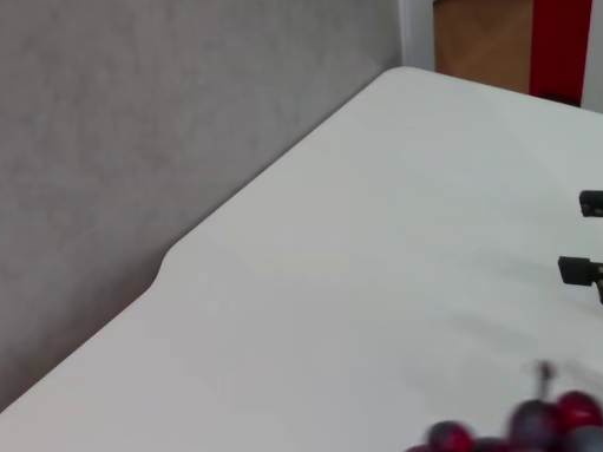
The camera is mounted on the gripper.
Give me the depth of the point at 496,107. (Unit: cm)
79.2
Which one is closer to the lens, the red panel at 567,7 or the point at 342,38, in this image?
point at 342,38
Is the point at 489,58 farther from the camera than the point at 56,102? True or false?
true
